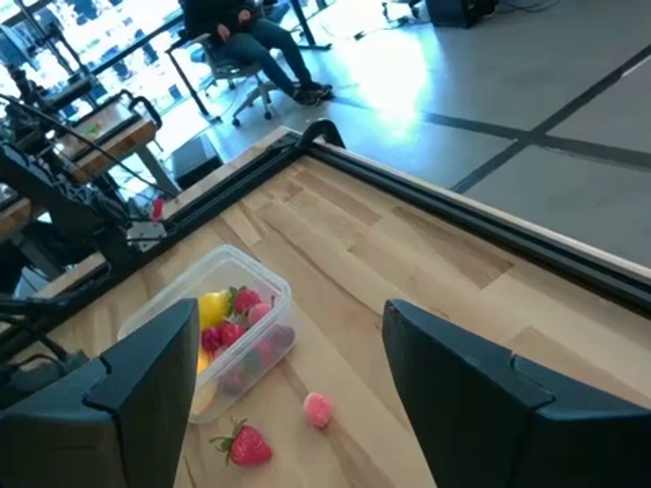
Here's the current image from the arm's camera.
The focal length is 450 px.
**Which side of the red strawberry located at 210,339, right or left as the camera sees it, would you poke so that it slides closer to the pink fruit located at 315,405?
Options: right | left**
left

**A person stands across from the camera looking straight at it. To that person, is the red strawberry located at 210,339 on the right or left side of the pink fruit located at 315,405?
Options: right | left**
right

